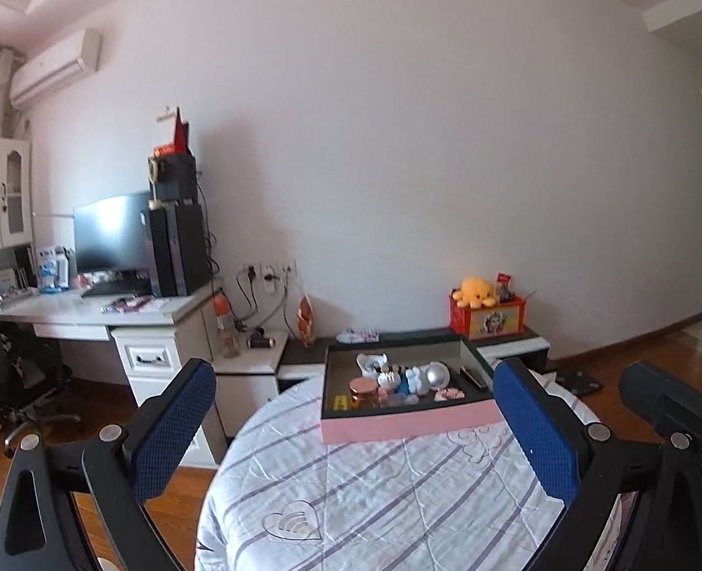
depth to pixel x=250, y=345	1.4 metres.
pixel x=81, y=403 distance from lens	1.5 metres.
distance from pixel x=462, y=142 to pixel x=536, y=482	1.5 metres.
